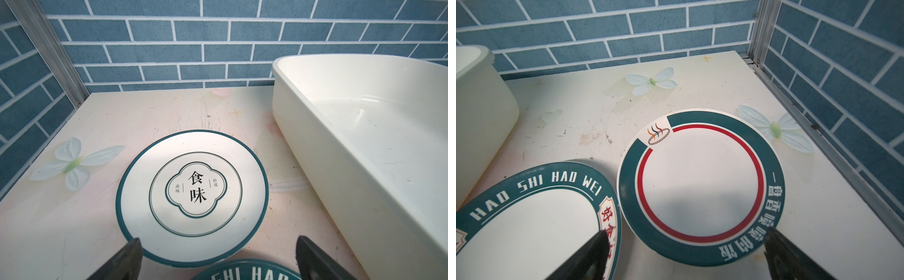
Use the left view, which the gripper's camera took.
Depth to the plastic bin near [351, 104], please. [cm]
In this image, the depth of the plastic bin near [351, 104] is roughly 34.1cm.
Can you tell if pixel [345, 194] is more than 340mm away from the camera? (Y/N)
N
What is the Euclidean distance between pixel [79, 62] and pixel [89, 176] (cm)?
The vector from pixel [79, 62] to pixel [89, 176] has a length of 29.7cm.
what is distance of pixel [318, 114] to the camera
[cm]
The camera sees pixel [318, 114] at a depth of 16.4cm.
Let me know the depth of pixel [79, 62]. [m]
The camera is separated from pixel [79, 62] by 0.361m.
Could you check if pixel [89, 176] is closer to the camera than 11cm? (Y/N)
N
